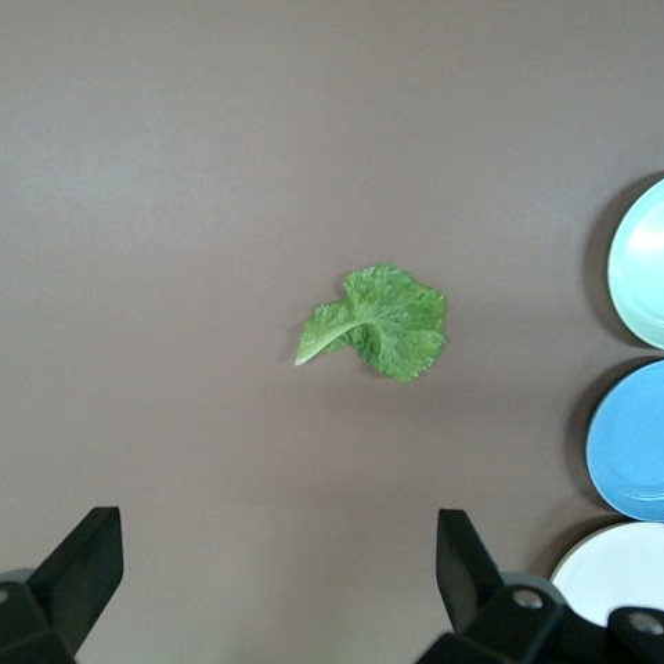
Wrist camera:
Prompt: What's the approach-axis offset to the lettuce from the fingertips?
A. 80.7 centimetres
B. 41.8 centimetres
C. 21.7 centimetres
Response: B

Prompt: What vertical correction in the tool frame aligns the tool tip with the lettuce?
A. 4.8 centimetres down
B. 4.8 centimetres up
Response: B

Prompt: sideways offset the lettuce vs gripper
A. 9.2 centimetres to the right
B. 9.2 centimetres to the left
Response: A

